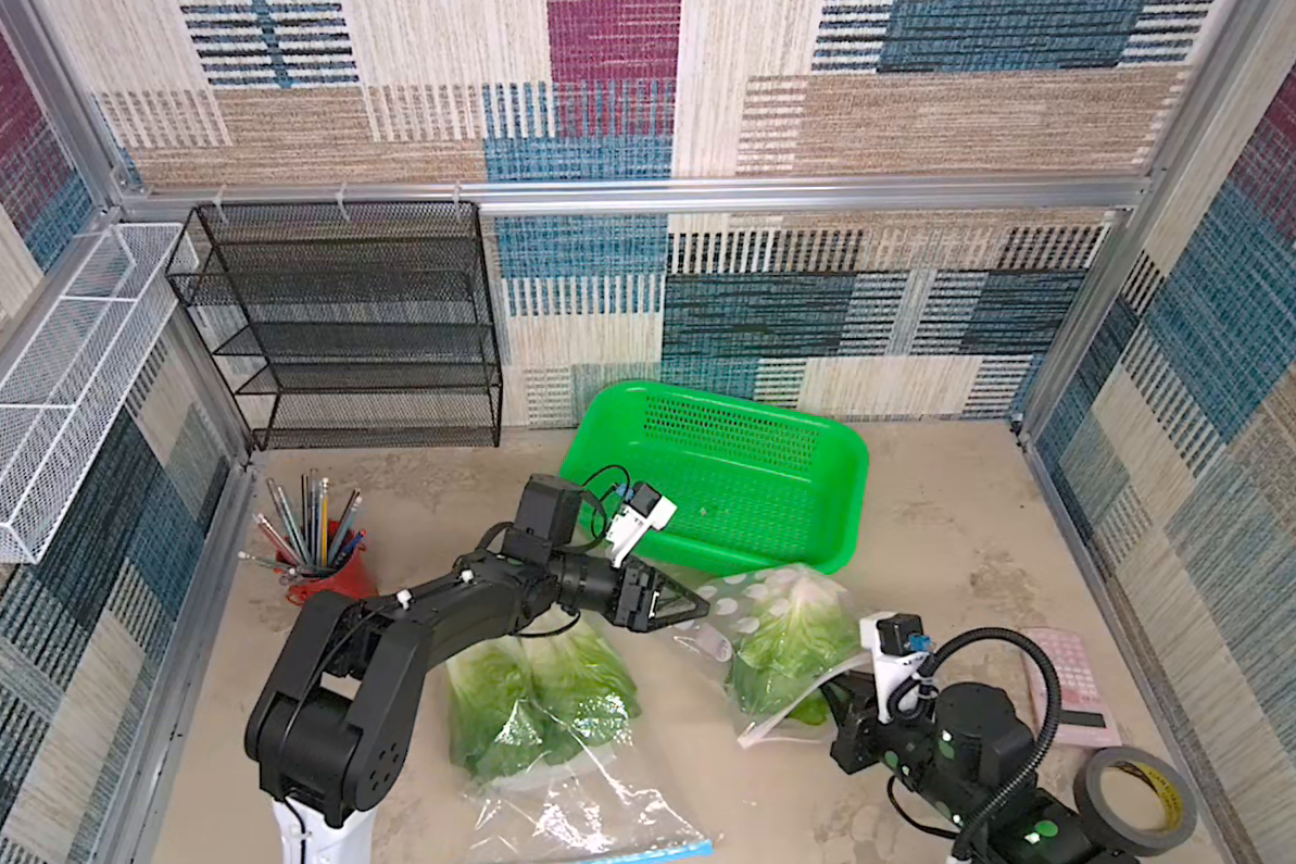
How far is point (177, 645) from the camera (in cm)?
106.8
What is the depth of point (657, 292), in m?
1.095
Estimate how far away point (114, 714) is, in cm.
94.7
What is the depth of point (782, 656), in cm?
79.0
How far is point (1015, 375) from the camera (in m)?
1.208
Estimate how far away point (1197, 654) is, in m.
0.933
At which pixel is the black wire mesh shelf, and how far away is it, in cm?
(329, 325), 111.4 cm
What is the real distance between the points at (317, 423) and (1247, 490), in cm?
116.8
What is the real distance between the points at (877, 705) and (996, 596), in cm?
41.8
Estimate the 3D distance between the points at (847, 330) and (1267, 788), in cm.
70.2
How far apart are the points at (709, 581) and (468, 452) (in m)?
0.474
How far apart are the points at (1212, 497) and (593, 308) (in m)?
0.756
